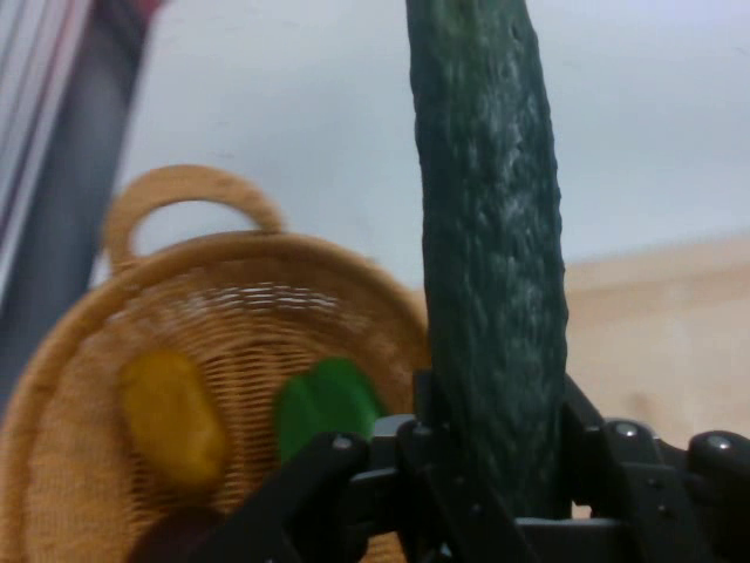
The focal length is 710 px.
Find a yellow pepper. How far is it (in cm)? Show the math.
Position in the image: (175, 415)
Edges: (144, 353), (202, 490)
Size in pixels = √((202 − 144)² + (490 − 353)²) = 149 px
Actual size ≈ 8.6 cm
Distance = focal length × actual size / size in pixels = 710 × 8.6 / 149 = 41.0 cm
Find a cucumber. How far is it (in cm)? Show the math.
Position in the image: (493, 258)
Edges: (423, 261), (561, 252)
Size in pixels = √((561 − 423)² + (261 − 252)²) = 138 px
Actual size ≈ 2.9 cm
Distance = focal length × actual size / size in pixels = 710 × 2.9 / 138 = 14.9 cm
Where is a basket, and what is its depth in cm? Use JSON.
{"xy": [72, 386], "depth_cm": 42.5}
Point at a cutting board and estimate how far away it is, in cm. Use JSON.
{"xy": [656, 317], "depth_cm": 45.6}
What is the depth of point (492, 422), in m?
0.14
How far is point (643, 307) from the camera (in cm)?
46.0
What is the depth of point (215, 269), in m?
0.44
